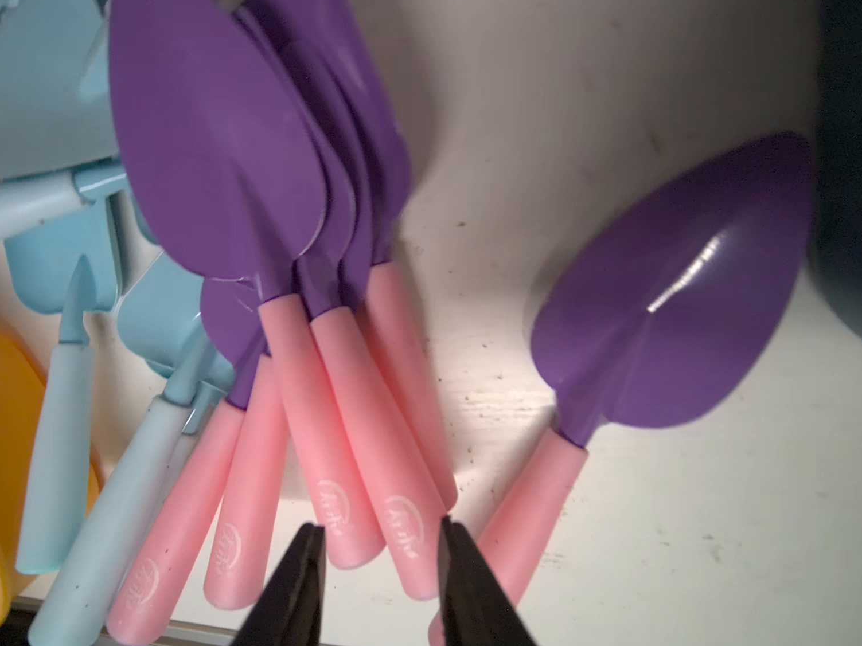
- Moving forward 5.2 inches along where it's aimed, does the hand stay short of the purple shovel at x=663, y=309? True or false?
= false
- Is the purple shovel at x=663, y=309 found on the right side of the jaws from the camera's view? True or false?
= true
